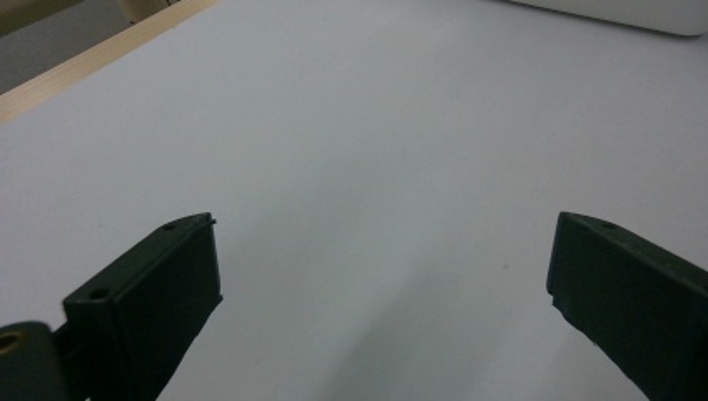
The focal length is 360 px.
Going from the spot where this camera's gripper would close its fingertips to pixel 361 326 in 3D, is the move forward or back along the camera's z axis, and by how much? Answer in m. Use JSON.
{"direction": "forward", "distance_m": 0.049}

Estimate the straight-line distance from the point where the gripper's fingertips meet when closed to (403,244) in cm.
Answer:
7.5

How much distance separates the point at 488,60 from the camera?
271mm

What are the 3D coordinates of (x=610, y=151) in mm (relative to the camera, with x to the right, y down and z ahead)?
(149, -29, 209)

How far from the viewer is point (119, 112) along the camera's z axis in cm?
27.0

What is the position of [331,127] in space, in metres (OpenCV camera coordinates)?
(-0.015, -0.049, 0.242)

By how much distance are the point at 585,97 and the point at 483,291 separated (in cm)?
16.0

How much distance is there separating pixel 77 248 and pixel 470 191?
220mm

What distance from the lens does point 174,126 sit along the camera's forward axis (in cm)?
25.6

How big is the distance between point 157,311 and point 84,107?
0.930 feet

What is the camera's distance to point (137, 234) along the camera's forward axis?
7.97 inches

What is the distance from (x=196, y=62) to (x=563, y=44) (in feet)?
0.964

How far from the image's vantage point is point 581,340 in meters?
0.150

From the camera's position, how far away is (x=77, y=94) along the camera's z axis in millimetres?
288

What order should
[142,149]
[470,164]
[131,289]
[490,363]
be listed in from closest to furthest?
[131,289] < [490,363] < [470,164] < [142,149]

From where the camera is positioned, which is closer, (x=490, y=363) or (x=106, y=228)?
(x=490, y=363)

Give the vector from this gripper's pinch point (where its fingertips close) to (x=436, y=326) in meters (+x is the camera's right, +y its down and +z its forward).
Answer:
(0.027, 0.048, 0.046)

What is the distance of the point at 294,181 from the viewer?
217 millimetres

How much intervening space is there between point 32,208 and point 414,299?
23.4 cm

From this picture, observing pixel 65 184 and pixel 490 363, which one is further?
pixel 65 184

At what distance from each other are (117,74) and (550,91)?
33.7 cm

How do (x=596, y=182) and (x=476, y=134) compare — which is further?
(x=476, y=134)

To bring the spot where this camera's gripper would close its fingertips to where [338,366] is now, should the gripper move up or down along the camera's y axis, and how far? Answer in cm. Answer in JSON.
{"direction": "down", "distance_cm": 6.3}

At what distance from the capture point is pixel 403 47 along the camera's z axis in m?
0.291

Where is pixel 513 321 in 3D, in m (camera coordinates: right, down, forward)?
(0.070, 0.053, 0.158)

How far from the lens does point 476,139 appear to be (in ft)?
0.736

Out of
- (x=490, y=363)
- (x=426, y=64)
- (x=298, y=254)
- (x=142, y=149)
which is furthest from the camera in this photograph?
(x=426, y=64)
